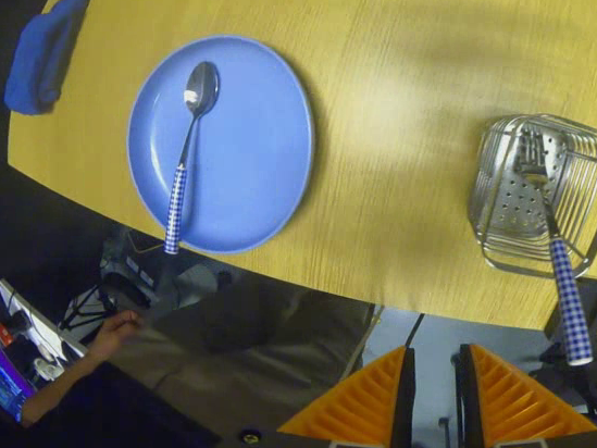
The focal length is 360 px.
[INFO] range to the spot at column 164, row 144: 349 mm
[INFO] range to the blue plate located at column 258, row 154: 315 mm
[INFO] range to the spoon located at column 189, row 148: 341 mm
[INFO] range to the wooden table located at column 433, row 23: 235 mm
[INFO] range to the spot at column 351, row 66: 271 mm
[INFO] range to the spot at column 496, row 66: 227 mm
